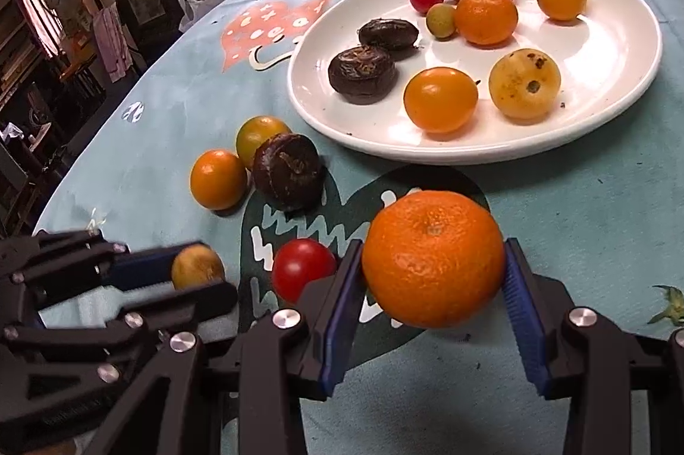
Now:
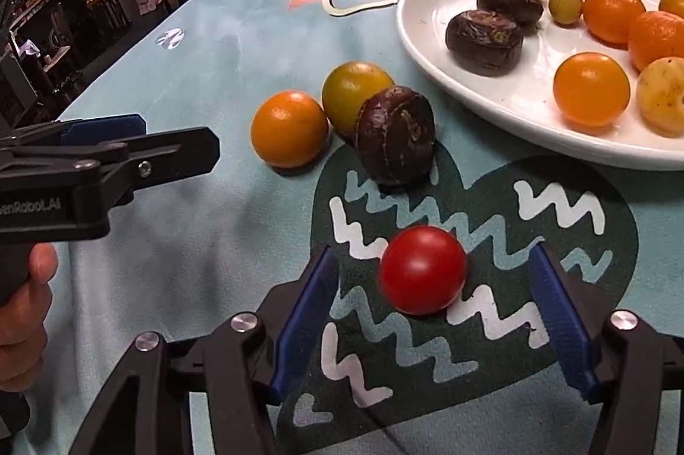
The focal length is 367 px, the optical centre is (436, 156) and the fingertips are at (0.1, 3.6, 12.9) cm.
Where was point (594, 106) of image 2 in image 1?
[439, 115]
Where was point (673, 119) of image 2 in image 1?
[522, 107]
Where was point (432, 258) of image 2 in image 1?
[302, 263]
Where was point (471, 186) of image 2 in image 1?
[347, 201]
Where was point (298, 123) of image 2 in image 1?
[219, 174]
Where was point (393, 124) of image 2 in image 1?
[275, 165]
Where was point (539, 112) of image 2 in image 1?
[404, 128]
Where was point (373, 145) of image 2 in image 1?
[263, 183]
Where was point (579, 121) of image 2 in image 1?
[432, 131]
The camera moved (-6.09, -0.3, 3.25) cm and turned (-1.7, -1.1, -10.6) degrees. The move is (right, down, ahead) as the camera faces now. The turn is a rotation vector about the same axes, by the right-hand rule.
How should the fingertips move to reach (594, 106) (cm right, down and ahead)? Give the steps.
Same point in image 1: (439, 115)
Lens distortion: too large to triangulate
Depth ≈ 14.9 cm
Right of the camera ≈ 6.9 cm
Down from the camera ≈ -2.2 cm
Offset = (right, down, depth) − fingertips = (6.9, -2.2, 14.9) − (0.1, 3.6, 12.9) = (6.8, -5.8, 2.0) cm
Between the fingers? no
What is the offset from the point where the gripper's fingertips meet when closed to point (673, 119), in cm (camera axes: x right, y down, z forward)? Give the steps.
Same point in image 1: (522, 107)
Lens distortion: too large to triangulate
Depth ≈ 14.6 cm
Right of the camera ≈ 11.2 cm
Down from the camera ≈ -1.8 cm
Offset = (right, down, depth) − fingertips = (11.2, -1.8, 14.6) − (0.1, 3.6, 12.9) = (11.1, -5.4, 1.7) cm
Between the fingers? no
